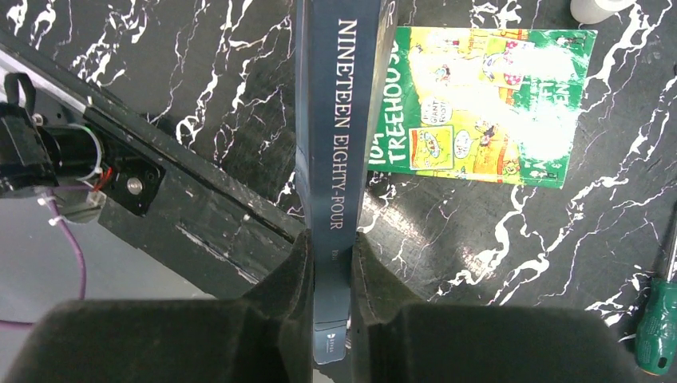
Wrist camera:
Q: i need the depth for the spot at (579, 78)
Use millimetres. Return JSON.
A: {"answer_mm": 283}
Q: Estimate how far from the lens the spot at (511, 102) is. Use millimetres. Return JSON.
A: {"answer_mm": 298}
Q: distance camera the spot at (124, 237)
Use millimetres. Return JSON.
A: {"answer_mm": 434}
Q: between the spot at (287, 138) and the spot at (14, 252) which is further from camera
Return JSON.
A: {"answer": "spot at (14, 252)"}
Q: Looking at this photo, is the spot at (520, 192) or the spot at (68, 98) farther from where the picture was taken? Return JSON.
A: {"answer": "spot at (68, 98)"}
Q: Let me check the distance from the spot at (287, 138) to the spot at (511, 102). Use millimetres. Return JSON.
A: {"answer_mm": 217}
